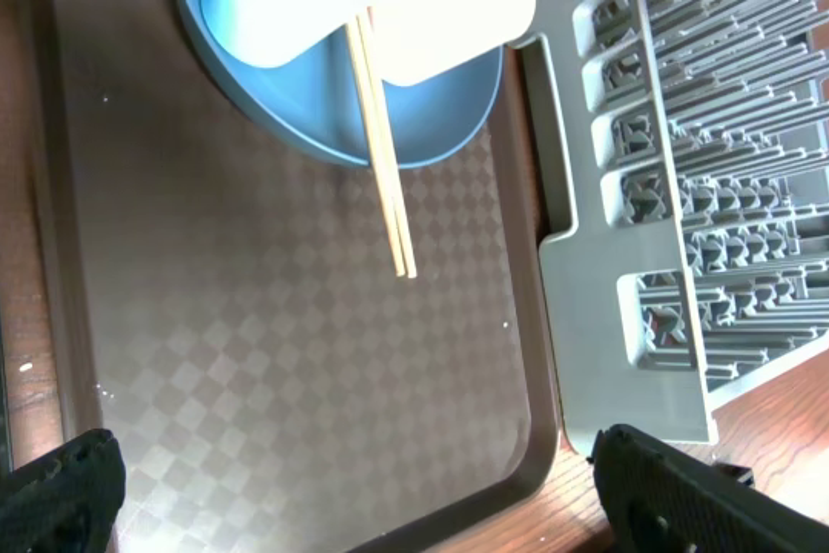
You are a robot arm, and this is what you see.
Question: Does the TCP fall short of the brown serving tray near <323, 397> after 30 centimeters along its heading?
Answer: no

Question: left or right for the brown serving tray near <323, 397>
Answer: left

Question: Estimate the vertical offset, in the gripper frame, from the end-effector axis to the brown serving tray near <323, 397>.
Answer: 10.7 centimeters down

